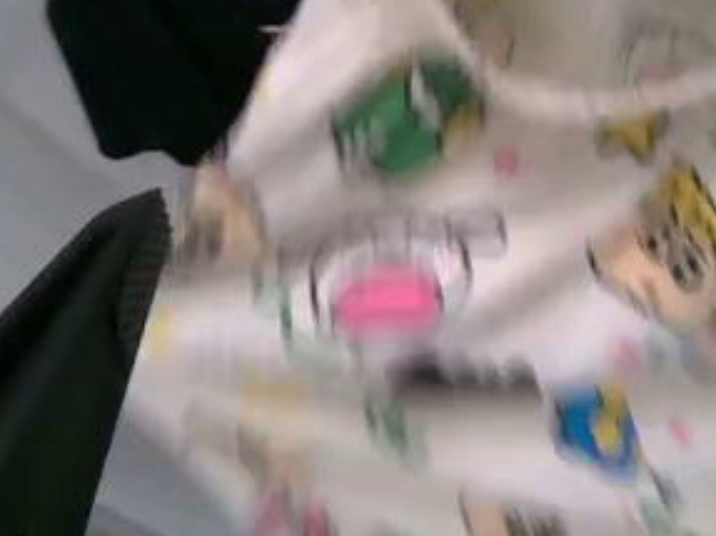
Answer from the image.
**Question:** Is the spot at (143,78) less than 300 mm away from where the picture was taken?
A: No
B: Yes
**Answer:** A

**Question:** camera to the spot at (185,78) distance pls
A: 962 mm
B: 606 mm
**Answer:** B

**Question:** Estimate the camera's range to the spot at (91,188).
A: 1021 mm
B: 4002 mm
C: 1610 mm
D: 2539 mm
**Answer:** A

